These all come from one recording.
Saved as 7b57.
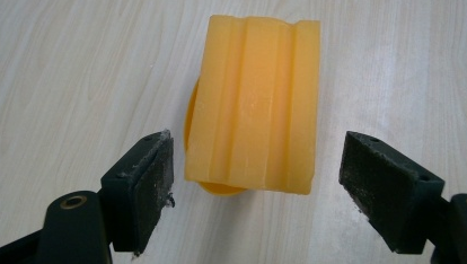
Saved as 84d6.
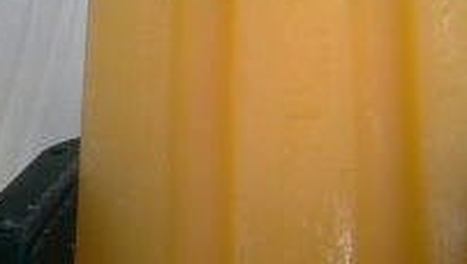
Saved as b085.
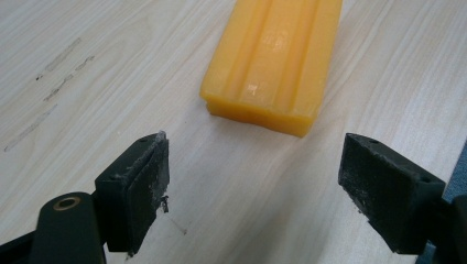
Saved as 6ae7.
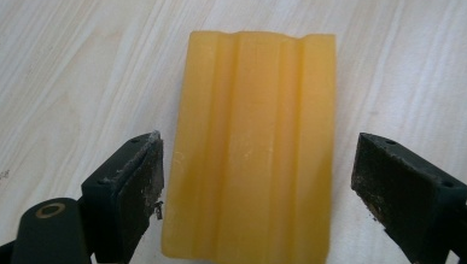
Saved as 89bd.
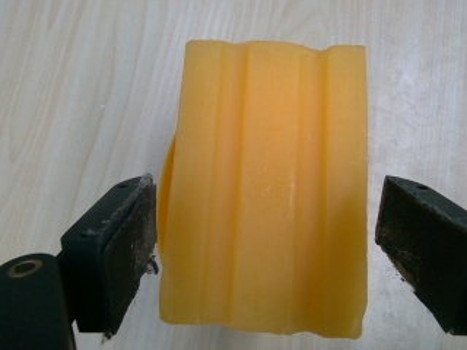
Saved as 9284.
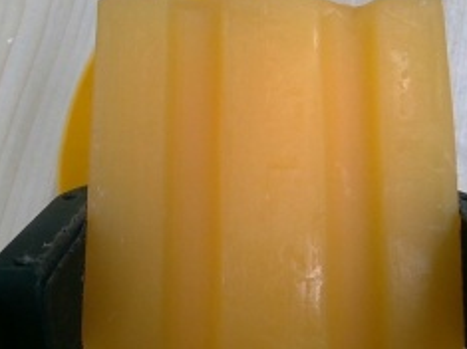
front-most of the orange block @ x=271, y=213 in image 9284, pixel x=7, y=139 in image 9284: the orange block @ x=271, y=213 in image 9284
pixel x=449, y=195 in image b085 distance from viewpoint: 134mm
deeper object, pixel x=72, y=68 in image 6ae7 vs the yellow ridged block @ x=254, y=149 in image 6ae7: pixel x=72, y=68 in image 6ae7
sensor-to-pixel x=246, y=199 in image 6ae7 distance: 110mm
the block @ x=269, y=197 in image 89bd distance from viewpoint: 112mm
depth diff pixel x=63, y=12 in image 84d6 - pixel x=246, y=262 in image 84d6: 126mm
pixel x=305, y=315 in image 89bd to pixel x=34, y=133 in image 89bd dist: 211mm
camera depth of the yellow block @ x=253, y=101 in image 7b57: 142mm
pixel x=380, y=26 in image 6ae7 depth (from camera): 150mm
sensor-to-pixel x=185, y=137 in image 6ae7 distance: 119mm
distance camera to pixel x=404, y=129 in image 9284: 78mm
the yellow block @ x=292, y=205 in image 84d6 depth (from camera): 75mm
